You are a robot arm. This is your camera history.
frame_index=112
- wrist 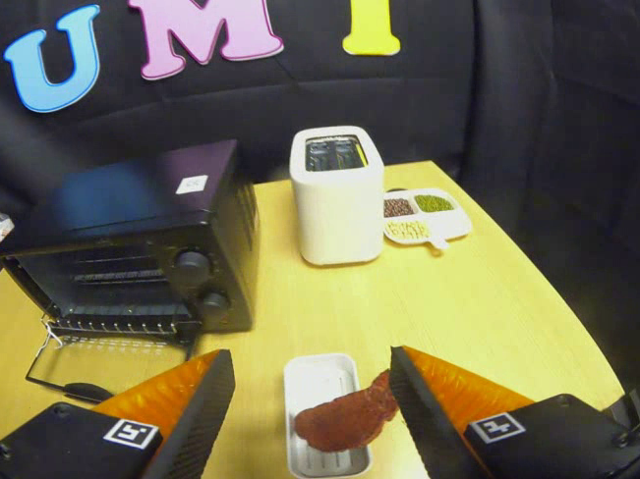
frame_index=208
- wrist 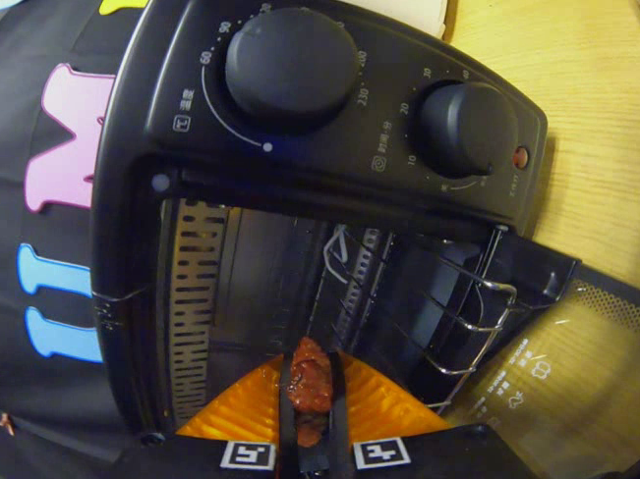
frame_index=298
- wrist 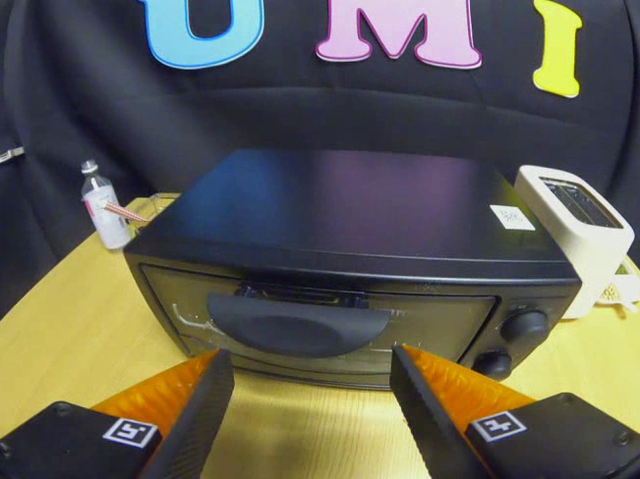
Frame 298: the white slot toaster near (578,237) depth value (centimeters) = 30
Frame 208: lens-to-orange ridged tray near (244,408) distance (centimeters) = 9
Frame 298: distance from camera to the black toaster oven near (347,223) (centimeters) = 23
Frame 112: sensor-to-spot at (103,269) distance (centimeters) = 41
